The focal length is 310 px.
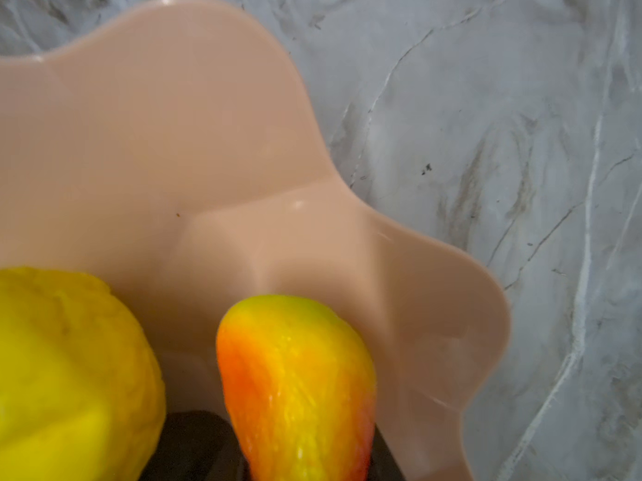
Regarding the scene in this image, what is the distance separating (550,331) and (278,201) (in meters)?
0.200

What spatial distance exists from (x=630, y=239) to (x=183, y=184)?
0.954 ft

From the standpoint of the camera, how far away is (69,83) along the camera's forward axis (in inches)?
2.67

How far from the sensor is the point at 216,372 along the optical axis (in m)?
0.123

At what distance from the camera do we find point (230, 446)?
0.076 meters

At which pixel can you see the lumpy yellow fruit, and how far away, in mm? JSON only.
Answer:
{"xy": [1, 371], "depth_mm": 47}

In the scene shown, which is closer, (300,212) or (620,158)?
(300,212)

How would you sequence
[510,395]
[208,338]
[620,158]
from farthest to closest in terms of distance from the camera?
[620,158], [510,395], [208,338]

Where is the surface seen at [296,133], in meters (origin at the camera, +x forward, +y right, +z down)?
(0.081, -0.007, -0.026)

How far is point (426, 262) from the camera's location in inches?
3.71

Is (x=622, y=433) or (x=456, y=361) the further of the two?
(x=622, y=433)

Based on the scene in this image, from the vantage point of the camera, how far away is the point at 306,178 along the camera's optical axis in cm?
9.0

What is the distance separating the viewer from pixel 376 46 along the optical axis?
0.508ft

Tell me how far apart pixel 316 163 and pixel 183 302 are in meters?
0.068

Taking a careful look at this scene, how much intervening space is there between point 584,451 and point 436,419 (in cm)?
18.8

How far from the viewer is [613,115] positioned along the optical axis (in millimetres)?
220

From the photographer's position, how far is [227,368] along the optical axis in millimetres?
80

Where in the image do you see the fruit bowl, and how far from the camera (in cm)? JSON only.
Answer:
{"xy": [155, 121], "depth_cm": 7.5}

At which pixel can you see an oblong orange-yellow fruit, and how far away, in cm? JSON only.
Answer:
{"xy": [295, 385], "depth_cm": 7.0}

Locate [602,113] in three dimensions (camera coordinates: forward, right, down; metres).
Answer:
(0.216, 0.183, -0.077)
